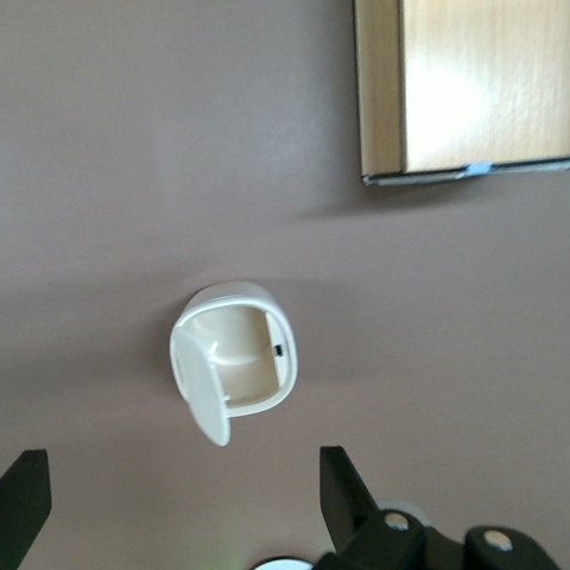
To be level with the lid near (197, 373), the gripper must still advance 325 mm.
